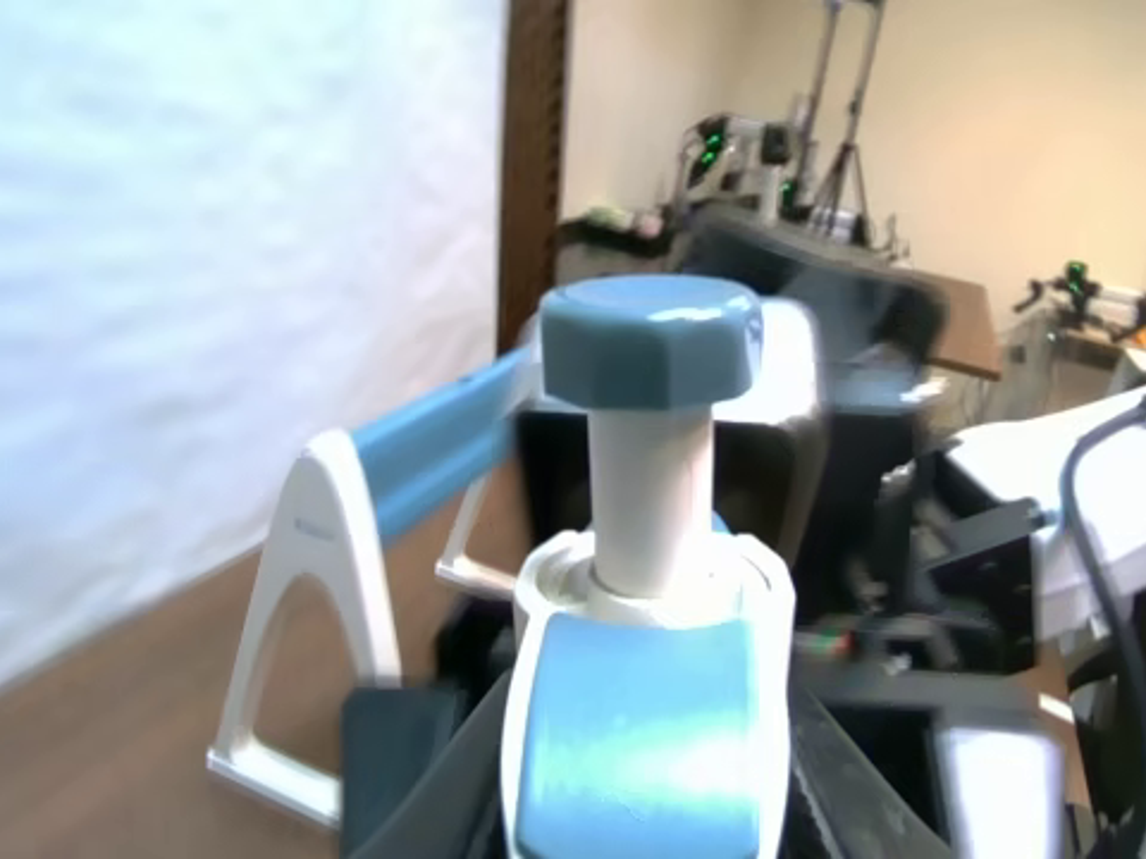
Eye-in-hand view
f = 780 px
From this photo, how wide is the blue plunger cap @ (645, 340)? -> 2.0 centimeters
